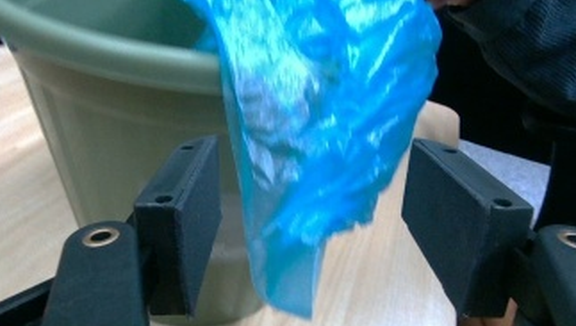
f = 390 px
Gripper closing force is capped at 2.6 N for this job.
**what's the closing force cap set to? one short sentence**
The closing force cap is 2.6 N.

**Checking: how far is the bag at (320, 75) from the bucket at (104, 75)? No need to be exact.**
roughly 69mm

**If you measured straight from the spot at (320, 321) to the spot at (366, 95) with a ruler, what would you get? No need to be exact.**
roughly 194mm

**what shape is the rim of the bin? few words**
rounded, curved rim

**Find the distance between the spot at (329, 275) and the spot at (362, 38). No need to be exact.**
roughly 214mm

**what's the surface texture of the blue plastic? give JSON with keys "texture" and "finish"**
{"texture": "crinkled", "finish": "shiny"}

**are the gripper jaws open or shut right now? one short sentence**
The jaws are open, with a wide gap between them.

